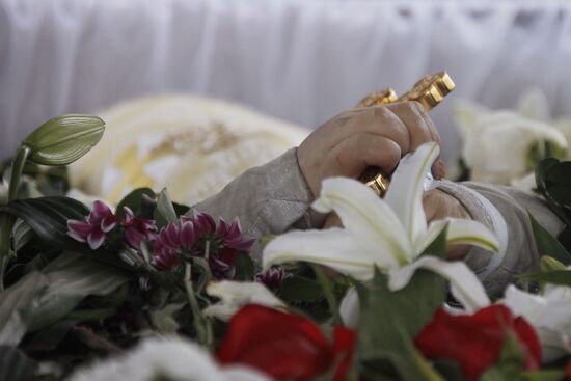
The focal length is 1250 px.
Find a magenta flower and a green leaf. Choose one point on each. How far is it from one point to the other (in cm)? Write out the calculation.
Magenta flower: at (197, 242), depth ≈ 96.5 cm
Green leaf: at (73, 287), depth ≈ 92.4 cm
Gap in the image plane ≈ 9.5 cm
Depth gap = 96.5 - 92.4 = 4.1 cm
Distance = sqrt(gap in the image plane^2 + depth gap^2) = sqrt(9.5^2 + 4.1^2) = 10.3 cm
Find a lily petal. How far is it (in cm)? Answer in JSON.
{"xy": [324, 252], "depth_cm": 83.6}
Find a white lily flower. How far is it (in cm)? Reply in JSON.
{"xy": [385, 233], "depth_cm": 83.6}
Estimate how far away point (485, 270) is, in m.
1.17
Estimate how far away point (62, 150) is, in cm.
101.6
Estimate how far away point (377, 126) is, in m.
1.11
